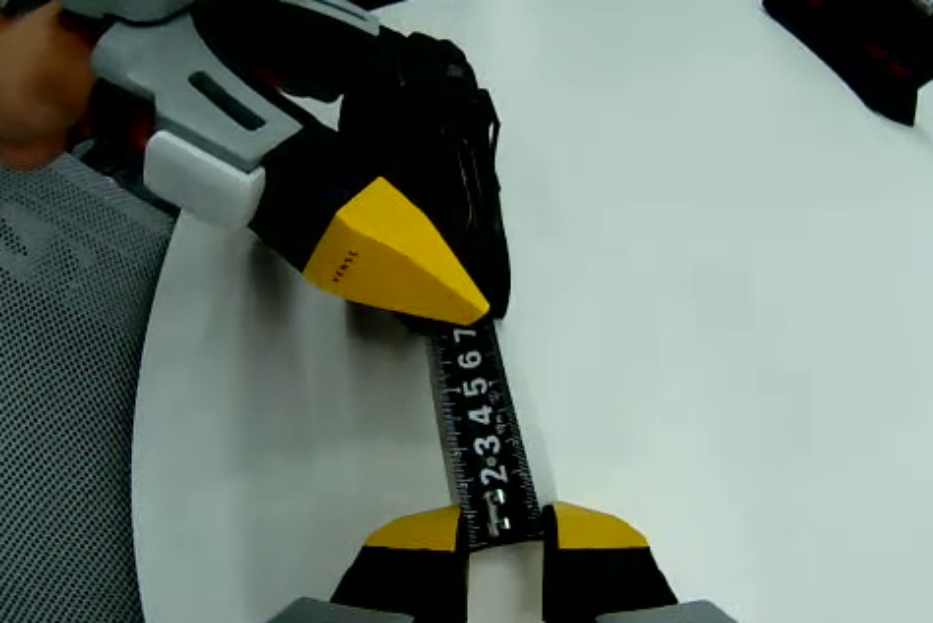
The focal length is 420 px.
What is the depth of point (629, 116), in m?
0.219
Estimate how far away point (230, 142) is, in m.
0.078
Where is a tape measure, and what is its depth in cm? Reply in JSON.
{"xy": [484, 447], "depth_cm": 11.3}
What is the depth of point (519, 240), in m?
0.181
